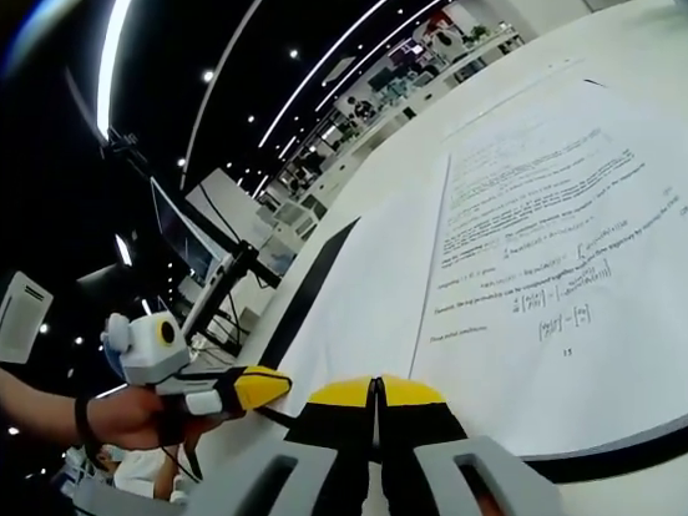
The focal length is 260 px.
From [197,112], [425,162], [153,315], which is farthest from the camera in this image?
[197,112]

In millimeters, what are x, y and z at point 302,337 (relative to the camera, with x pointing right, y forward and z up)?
(-45, 266, -82)

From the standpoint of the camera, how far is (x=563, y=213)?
92 millimetres

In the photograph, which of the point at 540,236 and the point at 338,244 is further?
the point at 338,244

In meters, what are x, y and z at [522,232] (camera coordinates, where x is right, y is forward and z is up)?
(0.090, 0.111, 0.014)

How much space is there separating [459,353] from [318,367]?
12.8 centimetres

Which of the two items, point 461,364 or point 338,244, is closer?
point 461,364

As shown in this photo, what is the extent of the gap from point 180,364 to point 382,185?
425mm

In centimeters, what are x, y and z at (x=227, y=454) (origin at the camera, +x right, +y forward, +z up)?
(-14.8, 22.8, -23.1)

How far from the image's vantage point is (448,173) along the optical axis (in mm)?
243

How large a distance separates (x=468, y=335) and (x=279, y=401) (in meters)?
0.183

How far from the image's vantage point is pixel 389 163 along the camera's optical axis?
1.872 feet

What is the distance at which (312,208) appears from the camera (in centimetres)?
325.8

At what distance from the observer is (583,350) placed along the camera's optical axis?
52 millimetres

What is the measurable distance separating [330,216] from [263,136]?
5346mm

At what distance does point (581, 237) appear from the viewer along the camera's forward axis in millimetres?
76

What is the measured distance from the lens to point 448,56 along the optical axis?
3023mm

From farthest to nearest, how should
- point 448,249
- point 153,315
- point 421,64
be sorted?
point 421,64
point 153,315
point 448,249

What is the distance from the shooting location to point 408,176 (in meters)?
0.383

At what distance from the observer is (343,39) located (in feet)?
12.002

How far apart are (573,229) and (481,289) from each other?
53mm

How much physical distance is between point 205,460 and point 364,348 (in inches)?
14.20

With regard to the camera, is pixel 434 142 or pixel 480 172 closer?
pixel 480 172
